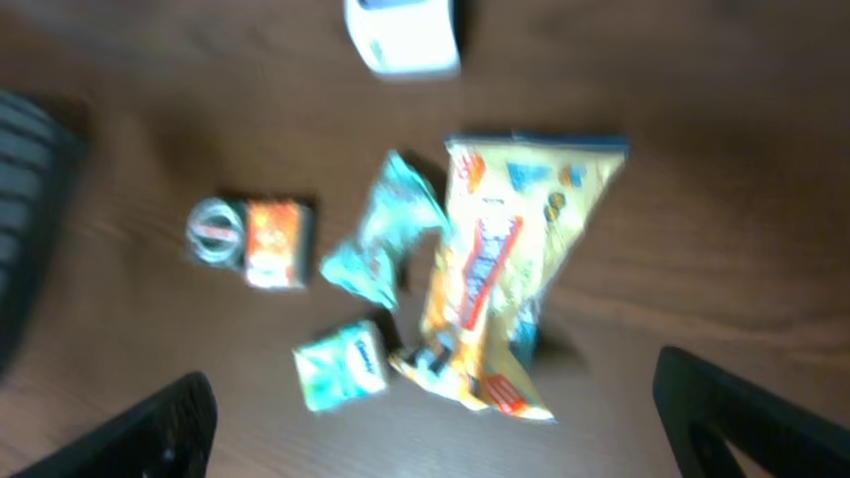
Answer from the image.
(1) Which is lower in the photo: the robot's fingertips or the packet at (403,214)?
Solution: The robot's fingertips are lower in the photo.
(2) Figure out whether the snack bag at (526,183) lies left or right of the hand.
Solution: Looks like right.
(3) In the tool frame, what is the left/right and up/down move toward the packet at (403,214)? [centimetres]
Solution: Go 1.6 centimetres to the left and 5.3 centimetres down.
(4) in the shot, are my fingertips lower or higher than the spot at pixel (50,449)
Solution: The fingertips are higher in the shot.
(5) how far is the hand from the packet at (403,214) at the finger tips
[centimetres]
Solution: Approximately 24.9 centimetres.
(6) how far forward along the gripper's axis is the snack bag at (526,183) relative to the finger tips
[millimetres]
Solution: The snack bag at (526,183) is 204 millimetres ahead.
